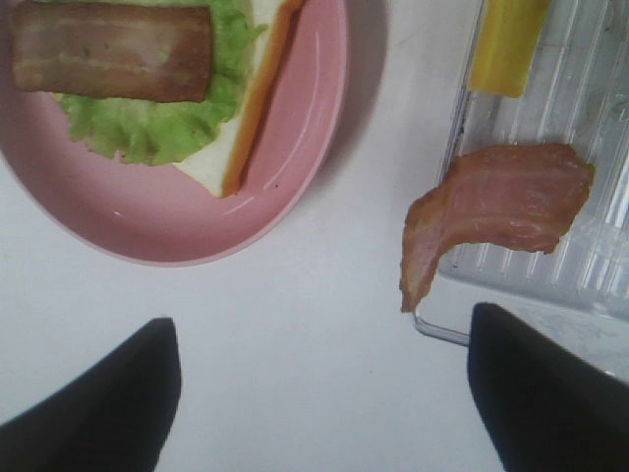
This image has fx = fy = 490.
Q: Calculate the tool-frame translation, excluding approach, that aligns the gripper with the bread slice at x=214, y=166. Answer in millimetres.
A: left: 46 millimeters and up: 9 millimeters
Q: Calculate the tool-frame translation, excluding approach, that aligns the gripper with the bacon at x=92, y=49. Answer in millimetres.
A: left: 104 millimeters and up: 62 millimeters
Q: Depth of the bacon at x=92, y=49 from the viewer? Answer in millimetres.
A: 239 millimeters
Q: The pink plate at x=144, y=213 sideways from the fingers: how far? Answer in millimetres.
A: left: 92 millimeters
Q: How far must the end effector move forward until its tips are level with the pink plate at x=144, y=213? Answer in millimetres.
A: 161 millimeters
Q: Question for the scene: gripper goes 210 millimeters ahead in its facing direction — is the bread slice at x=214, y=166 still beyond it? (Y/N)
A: N
